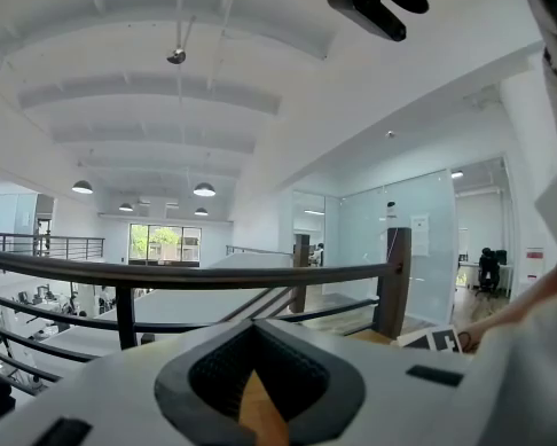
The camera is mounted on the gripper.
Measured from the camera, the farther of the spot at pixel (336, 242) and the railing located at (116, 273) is the spot at pixel (336, 242).
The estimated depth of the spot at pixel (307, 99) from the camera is 7.6 feet.
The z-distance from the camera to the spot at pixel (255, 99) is 10.0 feet.
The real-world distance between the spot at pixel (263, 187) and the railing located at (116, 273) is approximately 11.6 feet.
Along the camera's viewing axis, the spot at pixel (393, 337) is 3.7 feet out.
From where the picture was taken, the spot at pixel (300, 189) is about 13.0 feet away.
